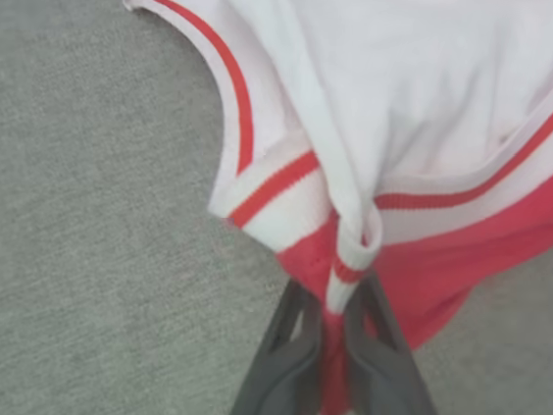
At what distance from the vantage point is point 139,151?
0.181 metres

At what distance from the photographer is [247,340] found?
0.484ft

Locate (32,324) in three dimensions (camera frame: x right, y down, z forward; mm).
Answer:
(-75, 37, 162)

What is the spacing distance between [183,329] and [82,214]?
0.055 meters

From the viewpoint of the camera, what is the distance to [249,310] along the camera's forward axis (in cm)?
15.1

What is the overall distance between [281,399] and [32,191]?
0.145 m

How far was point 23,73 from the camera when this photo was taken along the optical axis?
207 millimetres

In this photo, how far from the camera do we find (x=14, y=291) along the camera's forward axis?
167 mm

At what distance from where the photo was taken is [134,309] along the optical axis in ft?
0.517

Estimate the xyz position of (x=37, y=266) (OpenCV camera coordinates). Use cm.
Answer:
(-7.7, 1.9, 16.9)

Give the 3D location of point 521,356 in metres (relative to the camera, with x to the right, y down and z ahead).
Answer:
(0.074, 0.045, 0.133)

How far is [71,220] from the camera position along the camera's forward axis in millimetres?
174

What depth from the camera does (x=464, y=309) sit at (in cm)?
14.2

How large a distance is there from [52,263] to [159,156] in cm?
4.9

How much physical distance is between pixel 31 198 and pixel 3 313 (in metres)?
0.040

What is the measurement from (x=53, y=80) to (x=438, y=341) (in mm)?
172

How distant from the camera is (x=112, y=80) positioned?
0.197m
